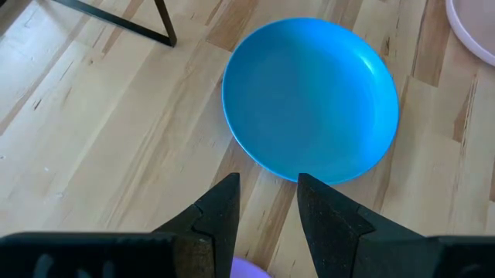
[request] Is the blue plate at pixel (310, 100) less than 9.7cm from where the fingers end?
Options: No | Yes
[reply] No
